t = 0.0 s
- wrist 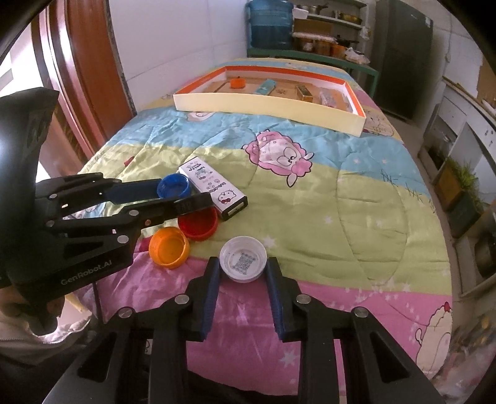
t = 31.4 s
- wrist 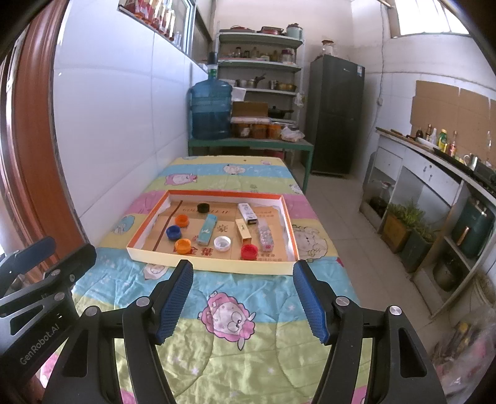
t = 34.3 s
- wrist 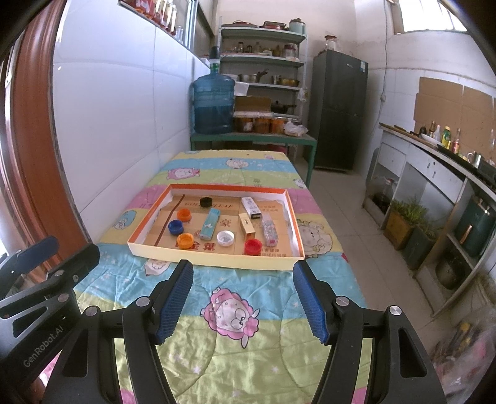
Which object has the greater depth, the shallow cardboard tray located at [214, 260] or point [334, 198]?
Point [334, 198]
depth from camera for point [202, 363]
17.1 centimeters
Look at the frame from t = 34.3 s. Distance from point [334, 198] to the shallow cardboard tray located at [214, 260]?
159.1 centimeters
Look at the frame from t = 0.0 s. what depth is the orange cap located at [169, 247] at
13.6 centimeters
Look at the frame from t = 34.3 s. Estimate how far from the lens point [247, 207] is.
42.9 centimeters
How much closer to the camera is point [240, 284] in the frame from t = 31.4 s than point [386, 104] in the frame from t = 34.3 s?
116.0 centimeters
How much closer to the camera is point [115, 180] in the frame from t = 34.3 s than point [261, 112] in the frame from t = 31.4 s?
79.3 centimeters
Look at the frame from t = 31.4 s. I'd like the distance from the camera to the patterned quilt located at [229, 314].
24.1 centimeters
